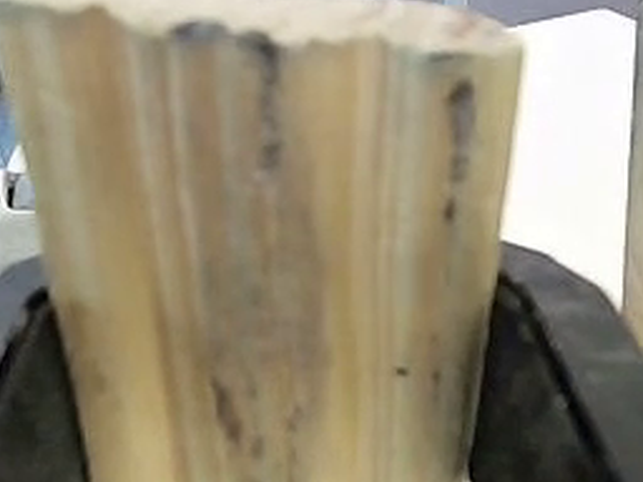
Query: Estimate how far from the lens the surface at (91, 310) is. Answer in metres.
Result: 0.074 m, roughly.
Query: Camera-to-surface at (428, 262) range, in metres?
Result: Looks like 0.072 m.
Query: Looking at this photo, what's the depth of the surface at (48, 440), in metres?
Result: I'd say 0.073 m.
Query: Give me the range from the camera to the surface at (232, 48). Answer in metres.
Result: It's about 0.063 m away.
